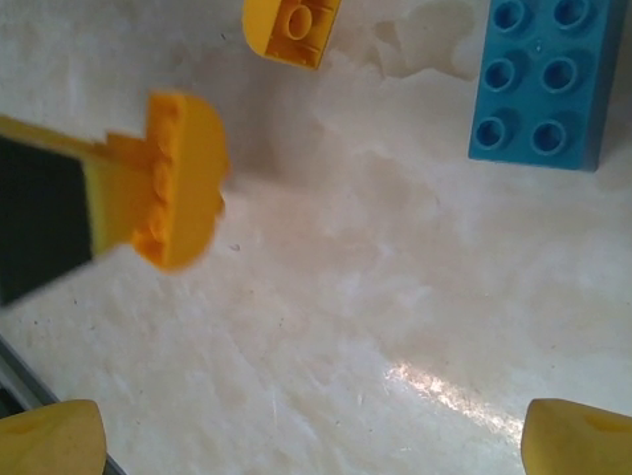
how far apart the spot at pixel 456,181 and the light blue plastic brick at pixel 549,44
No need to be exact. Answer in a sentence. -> The distance separating the spot at pixel 456,181 and the light blue plastic brick at pixel 549,44 is roughly 5 centimeters.
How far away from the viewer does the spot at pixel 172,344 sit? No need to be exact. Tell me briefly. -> The depth of the spot at pixel 172,344 is 29 centimeters.
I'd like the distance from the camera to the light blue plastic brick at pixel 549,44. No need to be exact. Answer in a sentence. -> The light blue plastic brick at pixel 549,44 lies at roughly 14 centimeters from the camera.
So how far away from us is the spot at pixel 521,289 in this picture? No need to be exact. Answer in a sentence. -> The range from the camera to the spot at pixel 521,289 is 17 centimeters.
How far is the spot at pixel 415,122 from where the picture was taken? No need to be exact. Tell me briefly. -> The spot at pixel 415,122 sits 19 centimeters from the camera.
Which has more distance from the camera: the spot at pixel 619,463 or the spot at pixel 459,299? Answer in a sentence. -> Given the spot at pixel 459,299 and the spot at pixel 619,463, the farther one from the lens is the spot at pixel 459,299.
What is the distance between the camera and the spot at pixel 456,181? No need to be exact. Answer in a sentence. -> The spot at pixel 456,181 is at a depth of 18 centimeters.
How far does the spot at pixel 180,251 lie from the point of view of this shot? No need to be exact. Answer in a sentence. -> Seen from the camera, the spot at pixel 180,251 lies at a depth of 19 centimeters.
